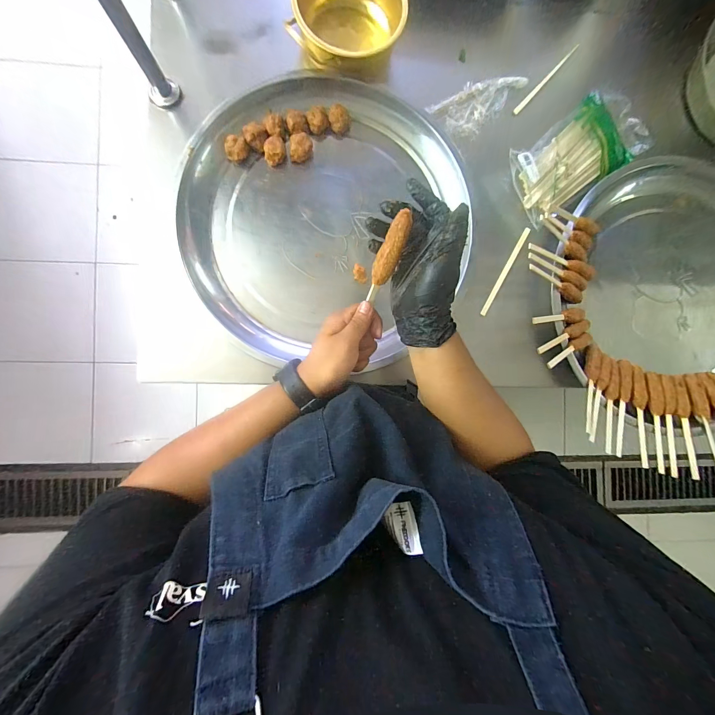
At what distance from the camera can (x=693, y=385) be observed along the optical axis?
59.1cm

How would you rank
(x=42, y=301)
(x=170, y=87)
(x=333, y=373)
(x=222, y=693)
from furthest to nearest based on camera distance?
(x=42, y=301) → (x=170, y=87) → (x=333, y=373) → (x=222, y=693)

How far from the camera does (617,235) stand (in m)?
0.604

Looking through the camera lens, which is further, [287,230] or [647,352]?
[647,352]

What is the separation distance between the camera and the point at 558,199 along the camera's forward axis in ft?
1.947

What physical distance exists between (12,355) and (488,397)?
6.135 feet

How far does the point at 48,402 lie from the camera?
1413 mm

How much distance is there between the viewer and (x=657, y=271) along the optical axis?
60.0cm

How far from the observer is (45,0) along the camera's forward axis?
1.423m

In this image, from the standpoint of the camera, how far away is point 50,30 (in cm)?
141.5

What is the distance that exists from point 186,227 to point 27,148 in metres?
1.524

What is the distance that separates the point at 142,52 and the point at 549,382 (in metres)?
0.798

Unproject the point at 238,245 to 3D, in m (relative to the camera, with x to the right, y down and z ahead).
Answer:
(-0.197, -0.185, 0.543)

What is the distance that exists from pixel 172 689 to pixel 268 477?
125 mm

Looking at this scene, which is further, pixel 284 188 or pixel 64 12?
pixel 64 12

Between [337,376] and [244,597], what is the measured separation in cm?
21.5

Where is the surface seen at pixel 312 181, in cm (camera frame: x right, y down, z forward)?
(-7.7, -30.4, 56.8)

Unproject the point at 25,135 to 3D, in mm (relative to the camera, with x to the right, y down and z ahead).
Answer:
(-1361, -908, 1350)

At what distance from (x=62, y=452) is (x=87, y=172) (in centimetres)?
116.7

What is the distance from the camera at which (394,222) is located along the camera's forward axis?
0.340 meters

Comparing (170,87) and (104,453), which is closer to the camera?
(170,87)

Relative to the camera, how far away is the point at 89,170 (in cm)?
134.7

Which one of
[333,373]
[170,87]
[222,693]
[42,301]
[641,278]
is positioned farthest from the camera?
[42,301]
